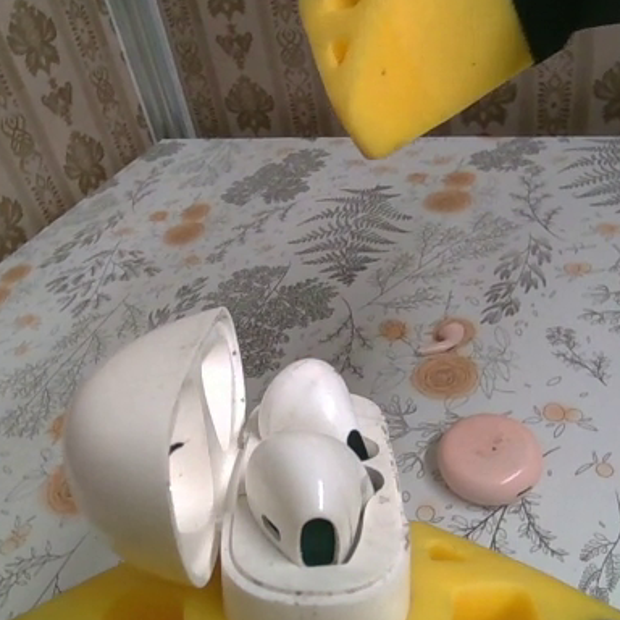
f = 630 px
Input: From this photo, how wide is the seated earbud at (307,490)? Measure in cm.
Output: 1.3 cm
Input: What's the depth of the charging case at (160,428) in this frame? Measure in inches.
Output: 2.4 in
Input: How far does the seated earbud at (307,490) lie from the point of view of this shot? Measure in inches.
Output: 2.5 in
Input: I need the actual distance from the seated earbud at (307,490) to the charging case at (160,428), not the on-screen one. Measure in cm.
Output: 1.6 cm
